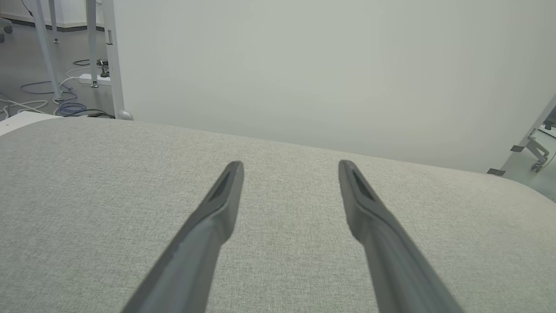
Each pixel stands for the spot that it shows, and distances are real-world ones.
(1) I want to know how far the point at (x=333, y=158) is from the point at (x=507, y=213).
Solution: approx. 12.2 inches
(2) From where the camera is, is the point at (x=199, y=31) the more distant one compared to the point at (x=291, y=220)? Reply YES or NO.
Solution: YES
(3) Not the pixel distance, the real one: how far is the point at (x=532, y=210) from the point at (x=197, y=269)?
Solution: approx. 24.7 inches
(4) Say the depth of the point at (x=333, y=158).
Solution: approx. 17.7 inches
(5) Can you tell me whether the point at (x=507, y=213) or the point at (x=396, y=44) is closer to the camera?
Solution: the point at (x=507, y=213)
